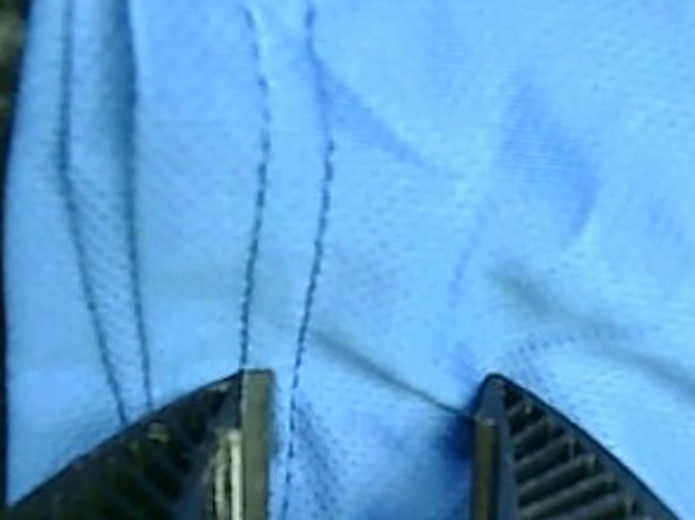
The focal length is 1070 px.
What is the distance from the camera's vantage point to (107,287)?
12.3cm

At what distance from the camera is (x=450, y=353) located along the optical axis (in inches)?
5.15

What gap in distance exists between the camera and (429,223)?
0.410ft

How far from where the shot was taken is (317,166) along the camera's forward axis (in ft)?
0.39

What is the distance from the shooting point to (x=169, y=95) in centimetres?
11.3

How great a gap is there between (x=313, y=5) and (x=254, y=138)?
16 millimetres

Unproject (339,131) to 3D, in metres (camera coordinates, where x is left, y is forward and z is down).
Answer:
(0.001, 0.119, -0.014)

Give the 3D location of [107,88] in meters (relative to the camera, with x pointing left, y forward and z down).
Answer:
(0.026, 0.114, -0.018)

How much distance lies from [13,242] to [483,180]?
0.179ft

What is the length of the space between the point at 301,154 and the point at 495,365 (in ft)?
0.12

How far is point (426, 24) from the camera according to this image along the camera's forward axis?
118mm

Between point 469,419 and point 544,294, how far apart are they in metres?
0.02

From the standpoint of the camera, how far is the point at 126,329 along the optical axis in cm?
12.4

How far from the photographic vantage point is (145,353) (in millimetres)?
125

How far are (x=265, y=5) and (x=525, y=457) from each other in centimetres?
5.5

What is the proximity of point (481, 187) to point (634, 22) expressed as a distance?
0.03 metres

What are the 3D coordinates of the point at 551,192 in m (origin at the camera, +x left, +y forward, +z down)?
(-0.024, 0.128, -0.008)

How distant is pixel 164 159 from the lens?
11.5cm
